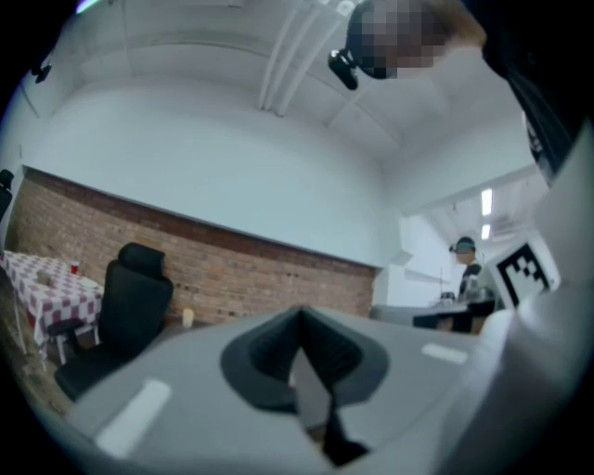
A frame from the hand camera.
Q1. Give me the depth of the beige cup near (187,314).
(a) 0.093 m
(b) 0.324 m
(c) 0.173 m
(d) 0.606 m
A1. (d) 0.606 m

